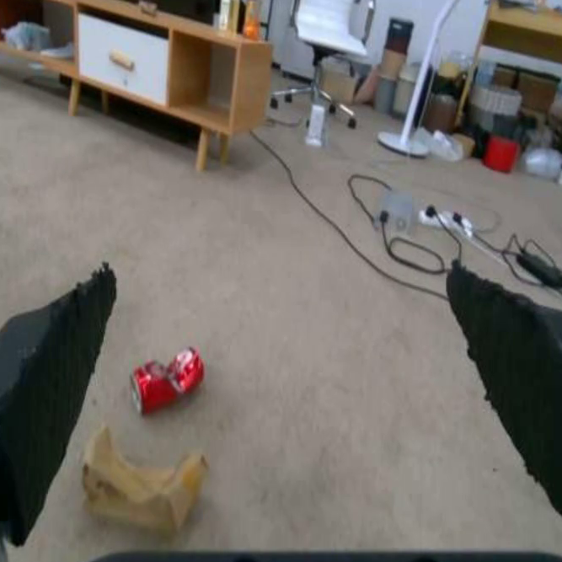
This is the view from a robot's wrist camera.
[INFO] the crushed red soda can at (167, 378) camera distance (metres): 0.69
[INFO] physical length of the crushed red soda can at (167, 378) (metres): 0.13
